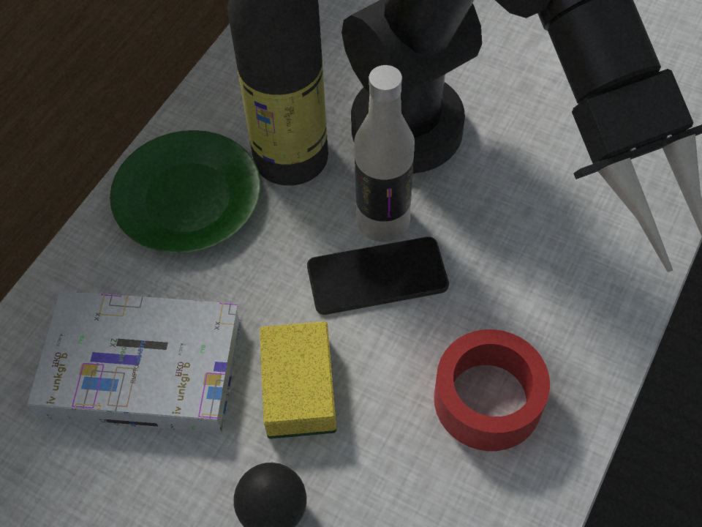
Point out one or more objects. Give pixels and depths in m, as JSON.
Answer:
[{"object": "phone", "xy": [376, 275], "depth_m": 1.027}]

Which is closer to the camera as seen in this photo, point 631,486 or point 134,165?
point 134,165

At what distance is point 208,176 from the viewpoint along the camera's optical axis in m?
1.106

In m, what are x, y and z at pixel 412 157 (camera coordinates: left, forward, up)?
(-0.062, 0.964, 0.106)

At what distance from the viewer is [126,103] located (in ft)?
4.992

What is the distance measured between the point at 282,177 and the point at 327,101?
0.443 ft

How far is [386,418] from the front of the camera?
0.951 metres

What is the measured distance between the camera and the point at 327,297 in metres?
1.014

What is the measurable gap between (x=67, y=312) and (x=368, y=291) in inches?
12.22

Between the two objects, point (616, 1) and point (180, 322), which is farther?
point (180, 322)

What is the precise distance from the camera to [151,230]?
106.1 centimetres

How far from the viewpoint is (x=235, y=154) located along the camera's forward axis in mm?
1107

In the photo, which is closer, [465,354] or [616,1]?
[616,1]

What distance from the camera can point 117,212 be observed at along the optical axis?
106.4 cm

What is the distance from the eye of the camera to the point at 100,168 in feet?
5.016

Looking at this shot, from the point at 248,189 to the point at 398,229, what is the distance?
17.7 centimetres

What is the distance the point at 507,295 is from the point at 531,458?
18.1 centimetres

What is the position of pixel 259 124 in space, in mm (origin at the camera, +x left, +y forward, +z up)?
(97, 1020, 148)
